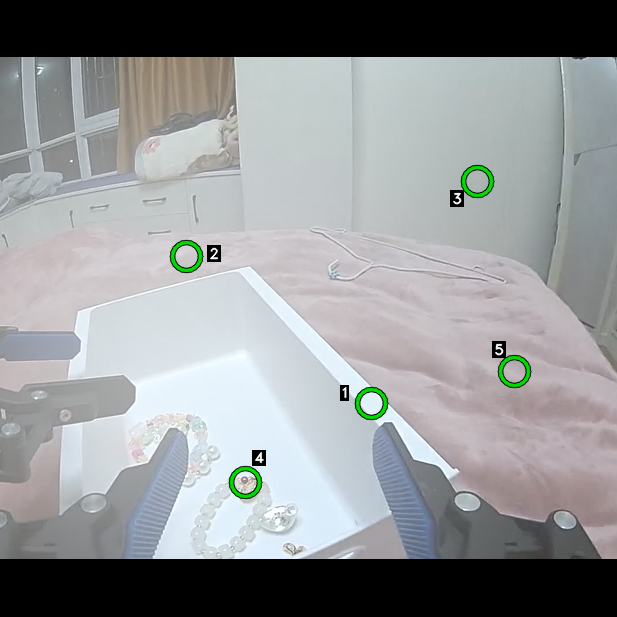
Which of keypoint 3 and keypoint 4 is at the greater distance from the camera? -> keypoint 3
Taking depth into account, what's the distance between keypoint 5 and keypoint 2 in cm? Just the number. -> 55.8
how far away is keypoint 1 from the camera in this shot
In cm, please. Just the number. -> 18.9
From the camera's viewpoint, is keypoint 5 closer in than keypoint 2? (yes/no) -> yes
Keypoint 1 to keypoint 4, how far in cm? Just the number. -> 12.6
